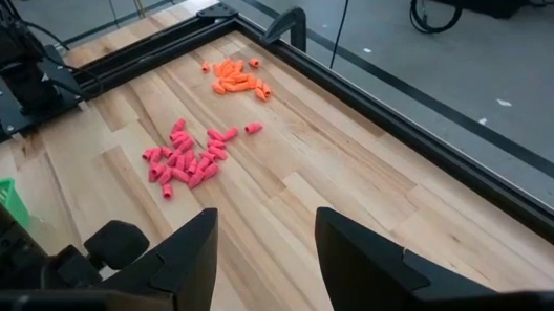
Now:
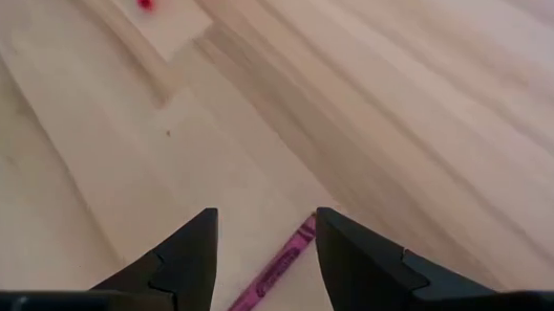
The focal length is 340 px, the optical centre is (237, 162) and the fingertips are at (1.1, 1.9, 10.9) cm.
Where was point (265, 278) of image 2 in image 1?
out of view
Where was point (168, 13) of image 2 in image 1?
[179, 203]
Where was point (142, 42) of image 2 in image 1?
[162, 220]
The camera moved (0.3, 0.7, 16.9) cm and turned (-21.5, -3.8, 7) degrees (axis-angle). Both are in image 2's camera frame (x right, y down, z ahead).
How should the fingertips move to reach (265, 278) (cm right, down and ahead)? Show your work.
Match in image 1: out of view, so can't triangulate
Depth ≈ 17.0 cm
Right of the camera = (x − centre x) × depth ÷ focal length = (265 − 237) × 17.0 ÷ 340 = 1.4 cm
Down from the camera = (y − centre y) × depth ÷ focal length = (278 − 162) × 17.0 ÷ 340 = 5.8 cm
From the fingertips = (right, down, depth) − fingertips = (1.4, 5.8, 17.0) − (1.1, 1.9, 10.9) = (0.3, 3.9, 6.1) cm
If I closed now, would that point be between the fingertips? no
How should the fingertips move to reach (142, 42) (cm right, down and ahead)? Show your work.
Match in image 1: (162, 220)
Lens distortion: small
With the camera's turn undone = (162, 220) rotated by (21.5, 3.8, -7) degrees = (185, 99)
Disparity in y = 99 − 42 = 57 px
Pixels from centre = 99 − 162 = -63 px
Depth = (focal length × move down − pixels from centre × move ahead) ÷ disparity = (340 × 0.7 − (-63) × 16.9) ÷ 57 = (238 − (-1064.7)) ÷ 57 = 1302.7 ÷ 57 = 22.9 cm
Right of the camera = (x − centre x) × depth ÷ focal length = (142 − 237) × 22.9 ÷ 340 = -6.4 cm
Down from the camera = (y − centre y) × depth ÷ focal length = (42 − 162) × 22.9 ÷ 340 = -8.1 cm
From the fingertips = (right, down, depth) − fingertips = (-6.4, -8.1, 22.9) − (1.1, 1.9, 10.9) = (-7.5, -10.0, 12.0) cm
If I closed now, would that point be between the fingertips? no
